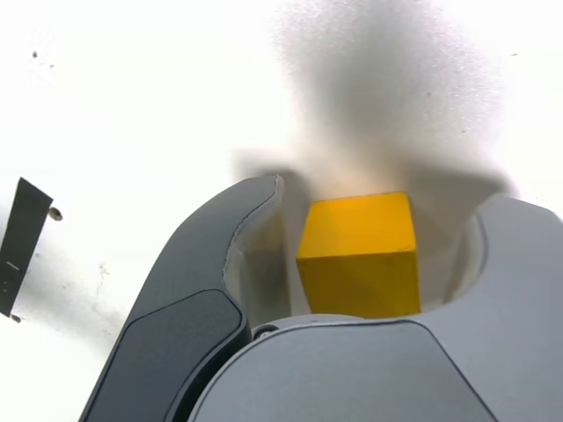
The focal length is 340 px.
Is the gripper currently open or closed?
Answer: The gripper is open.
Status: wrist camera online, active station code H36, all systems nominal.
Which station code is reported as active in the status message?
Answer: The active station code is H36.
How far is it from the point at (78, 237) over to the yellow cube at (359, 254) in cm? Roughly is fine. Number only.
Answer: 17
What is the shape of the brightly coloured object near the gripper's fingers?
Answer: The object is shaped like a cube.
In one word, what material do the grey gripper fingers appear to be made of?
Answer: Plastic
